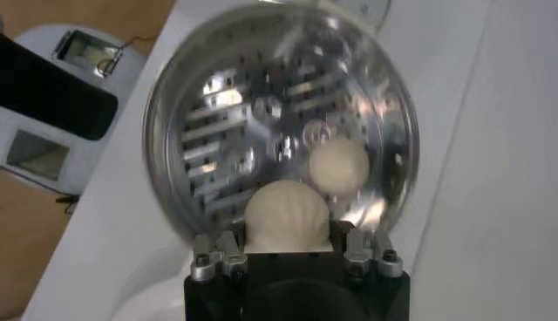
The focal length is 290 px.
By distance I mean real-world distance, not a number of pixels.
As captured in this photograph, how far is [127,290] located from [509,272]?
0.710m

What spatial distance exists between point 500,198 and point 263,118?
531 millimetres

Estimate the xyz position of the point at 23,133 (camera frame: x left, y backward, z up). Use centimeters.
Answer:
(84.6, -93.4, 10.5)

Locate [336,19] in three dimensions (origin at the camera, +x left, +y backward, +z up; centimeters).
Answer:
(-6.1, -31.5, 16.1)

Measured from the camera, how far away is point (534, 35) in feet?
2.087

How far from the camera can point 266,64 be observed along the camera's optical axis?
353 mm

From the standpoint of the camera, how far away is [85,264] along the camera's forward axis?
0.463 metres

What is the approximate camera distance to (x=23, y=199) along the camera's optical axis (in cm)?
112.4

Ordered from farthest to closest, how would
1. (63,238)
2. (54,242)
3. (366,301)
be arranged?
(54,242) → (63,238) → (366,301)

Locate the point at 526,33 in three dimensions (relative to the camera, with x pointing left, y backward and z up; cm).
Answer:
(-54.6, -63.4, 29.4)

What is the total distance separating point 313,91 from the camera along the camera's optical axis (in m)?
0.364

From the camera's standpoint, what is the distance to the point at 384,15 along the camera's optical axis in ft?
1.929

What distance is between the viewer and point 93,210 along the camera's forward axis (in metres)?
0.473

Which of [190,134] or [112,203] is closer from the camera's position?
[190,134]

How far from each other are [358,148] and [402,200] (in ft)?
0.254

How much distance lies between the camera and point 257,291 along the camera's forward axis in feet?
0.453

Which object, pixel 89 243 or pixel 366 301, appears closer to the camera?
pixel 366 301

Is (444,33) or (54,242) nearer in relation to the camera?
(444,33)

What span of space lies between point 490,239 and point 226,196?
0.538 m

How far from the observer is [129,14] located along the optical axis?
1.246 metres

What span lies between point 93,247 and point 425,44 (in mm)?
735

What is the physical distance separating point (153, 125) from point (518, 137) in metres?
0.703

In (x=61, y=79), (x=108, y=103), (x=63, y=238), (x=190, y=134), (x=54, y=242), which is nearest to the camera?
(x=190, y=134)
